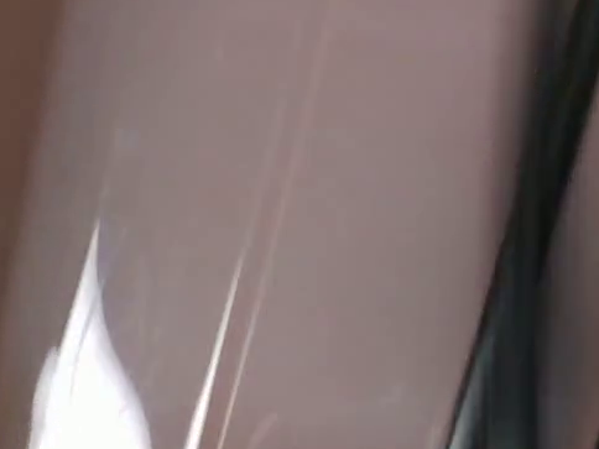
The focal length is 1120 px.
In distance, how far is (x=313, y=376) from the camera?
0.584 ft

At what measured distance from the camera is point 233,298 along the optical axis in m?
0.177

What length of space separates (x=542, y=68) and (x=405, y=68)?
2.1 cm

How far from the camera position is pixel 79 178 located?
0.572ft

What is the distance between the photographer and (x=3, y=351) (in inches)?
6.86

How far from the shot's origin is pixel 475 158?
17.5 centimetres

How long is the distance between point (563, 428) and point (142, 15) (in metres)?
0.093

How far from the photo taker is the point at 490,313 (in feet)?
0.571

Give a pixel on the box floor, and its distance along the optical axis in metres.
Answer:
(251, 223), 0.176 metres

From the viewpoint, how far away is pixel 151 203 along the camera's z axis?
6.90 inches

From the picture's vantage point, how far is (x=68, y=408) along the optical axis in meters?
0.178

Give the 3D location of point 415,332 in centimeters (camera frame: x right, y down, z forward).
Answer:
(1.8, 1.7, 17.7)

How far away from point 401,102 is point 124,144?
43 millimetres

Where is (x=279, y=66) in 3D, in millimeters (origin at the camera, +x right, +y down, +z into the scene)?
(-3, -24, 173)
